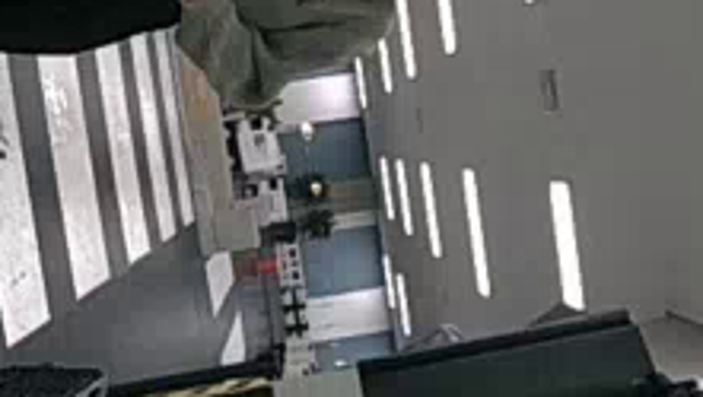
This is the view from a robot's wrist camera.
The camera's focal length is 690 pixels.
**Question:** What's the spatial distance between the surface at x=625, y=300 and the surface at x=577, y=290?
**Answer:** ~67.0 cm

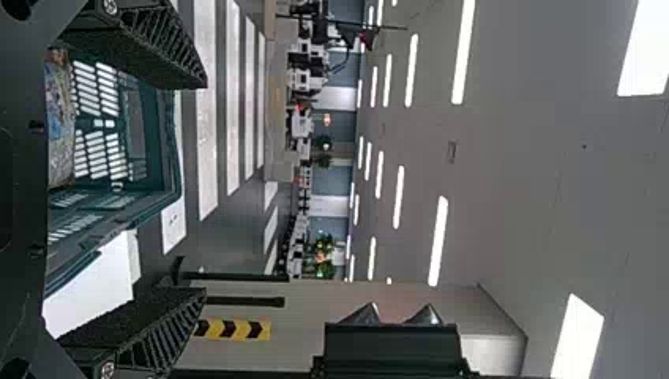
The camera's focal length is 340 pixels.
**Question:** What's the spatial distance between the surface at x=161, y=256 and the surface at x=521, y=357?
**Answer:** ~278.6 cm

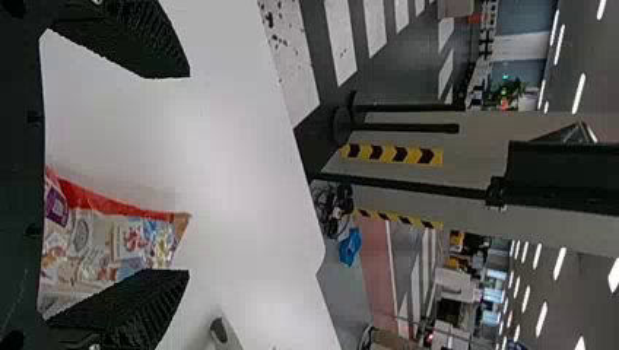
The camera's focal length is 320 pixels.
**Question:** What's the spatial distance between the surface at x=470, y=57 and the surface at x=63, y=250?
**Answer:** ~1329.3 cm

